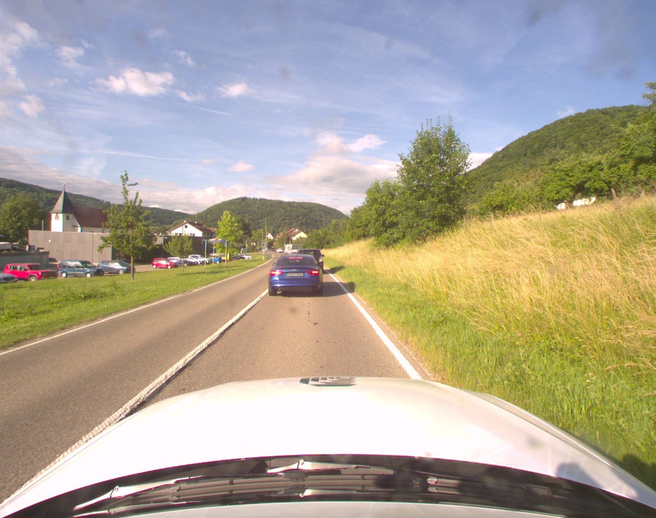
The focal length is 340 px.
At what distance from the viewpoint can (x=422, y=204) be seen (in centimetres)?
2044

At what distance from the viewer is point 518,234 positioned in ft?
36.4

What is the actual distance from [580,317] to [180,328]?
264 inches

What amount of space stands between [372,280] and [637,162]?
16.5m

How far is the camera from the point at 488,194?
4278 cm

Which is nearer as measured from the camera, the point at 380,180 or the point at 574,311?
the point at 574,311

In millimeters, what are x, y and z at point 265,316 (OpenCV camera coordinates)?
(-1441, 1304, 7811)

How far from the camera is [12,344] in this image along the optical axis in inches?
219

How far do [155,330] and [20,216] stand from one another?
8431 cm

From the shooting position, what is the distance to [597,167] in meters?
26.1

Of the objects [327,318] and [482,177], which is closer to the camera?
[327,318]

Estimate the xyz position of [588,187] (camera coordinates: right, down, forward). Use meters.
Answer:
(24.21, -6.62, 31.68)

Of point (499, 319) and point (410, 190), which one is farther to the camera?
point (410, 190)

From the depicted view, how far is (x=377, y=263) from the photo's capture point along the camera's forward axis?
17213 mm

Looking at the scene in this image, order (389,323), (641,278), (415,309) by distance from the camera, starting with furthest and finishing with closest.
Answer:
(415,309) > (389,323) > (641,278)

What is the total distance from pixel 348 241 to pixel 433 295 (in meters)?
41.6

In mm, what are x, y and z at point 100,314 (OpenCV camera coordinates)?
(-5445, 1300, 8078)

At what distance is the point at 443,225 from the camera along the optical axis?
20920 mm

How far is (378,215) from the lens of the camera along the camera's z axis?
2773 centimetres

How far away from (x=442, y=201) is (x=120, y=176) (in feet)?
67.9

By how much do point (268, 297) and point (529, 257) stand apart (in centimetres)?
751

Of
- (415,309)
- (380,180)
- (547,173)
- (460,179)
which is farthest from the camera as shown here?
(547,173)

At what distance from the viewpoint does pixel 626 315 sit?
436cm
